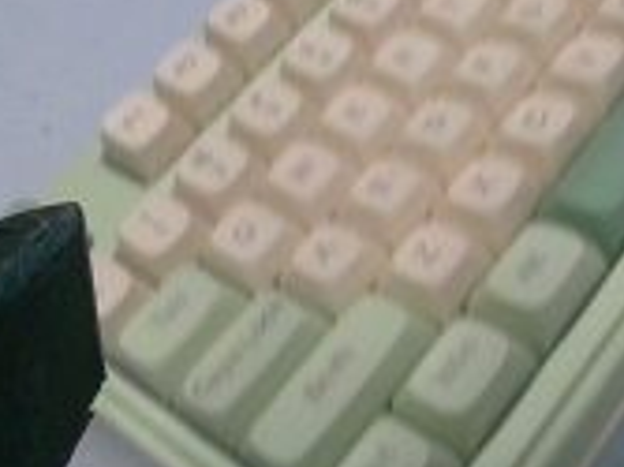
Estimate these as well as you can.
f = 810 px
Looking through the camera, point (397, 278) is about 154 mm away.
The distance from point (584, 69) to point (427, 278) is 59 mm.
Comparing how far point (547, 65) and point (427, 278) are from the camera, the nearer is point (427, 278).
